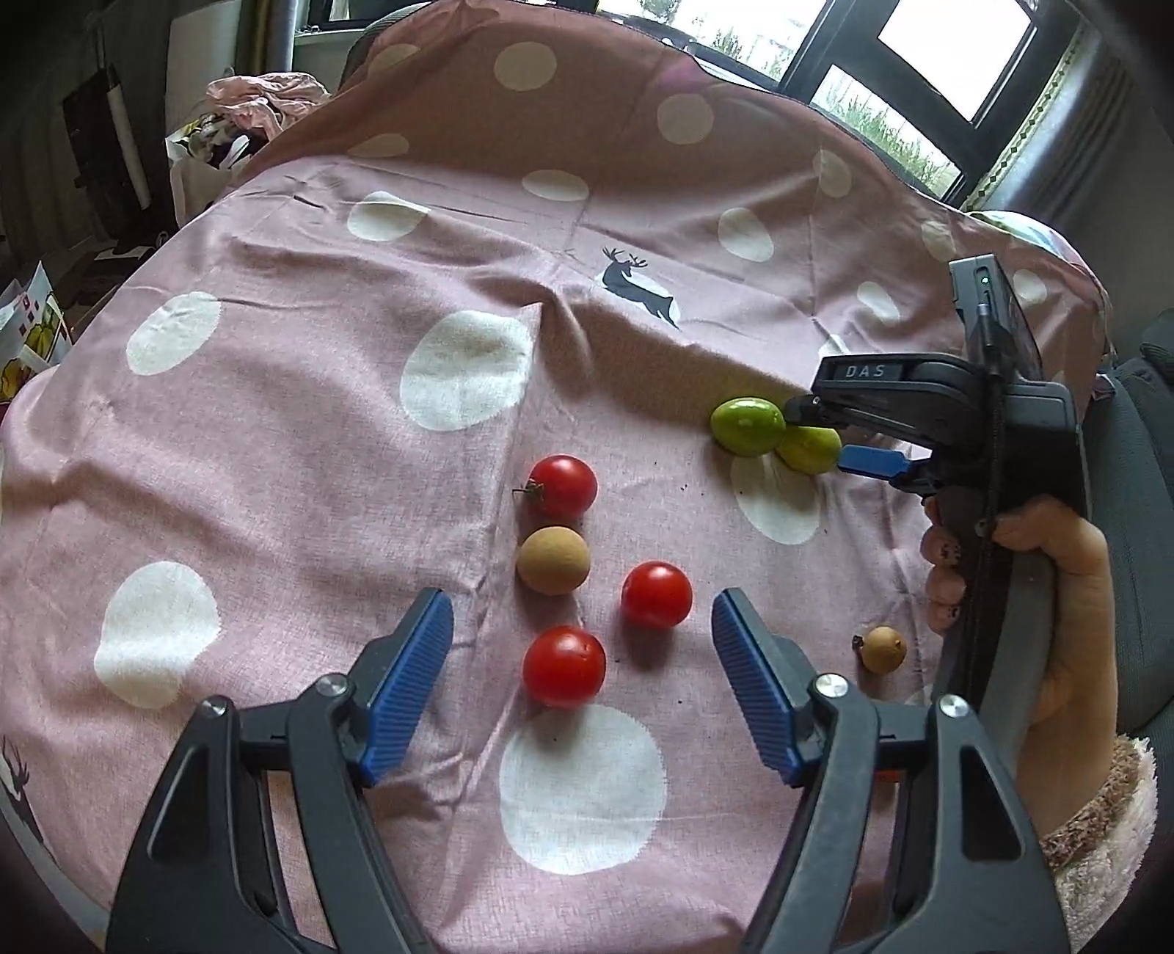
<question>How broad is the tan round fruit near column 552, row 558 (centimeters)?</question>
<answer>roughly 2.8 centimeters</answer>
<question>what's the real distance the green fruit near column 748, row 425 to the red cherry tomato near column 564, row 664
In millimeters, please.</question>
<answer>roughly 162 millimeters</answer>
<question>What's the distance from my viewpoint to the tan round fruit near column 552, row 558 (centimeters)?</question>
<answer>roughly 16.5 centimeters</answer>
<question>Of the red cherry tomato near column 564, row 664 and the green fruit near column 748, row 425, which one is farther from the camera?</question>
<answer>the green fruit</answer>
